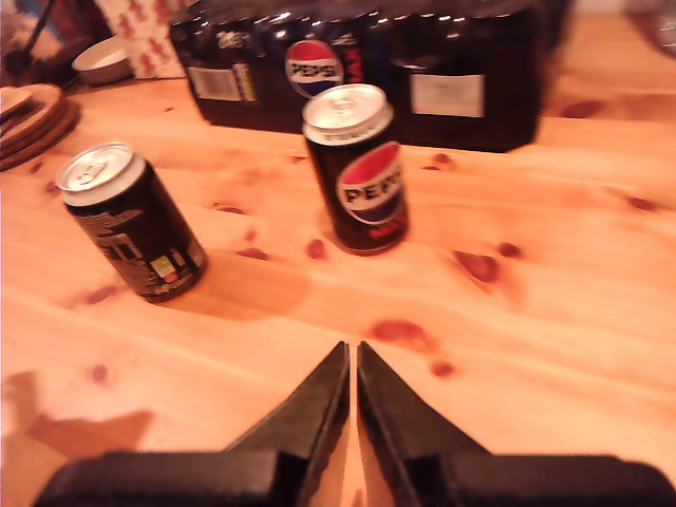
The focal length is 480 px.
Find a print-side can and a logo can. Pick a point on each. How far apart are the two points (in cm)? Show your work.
Print-side can: pixel (132, 222), depth ~ 33.1 cm
Logo can: pixel (358, 170), depth ~ 31.6 cm
Difference across the image ~ 15.9 cm
Depth difference = 33.1 - 31.6 = 1.5 cm
Straight-line distance = sqrt(difference across the image**2 + depth difference**2) = sqrt(15.9**2 + 1.5**2) = 16.0 cm
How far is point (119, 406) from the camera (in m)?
0.327
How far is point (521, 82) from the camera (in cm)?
38.6
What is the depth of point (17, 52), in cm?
71.6
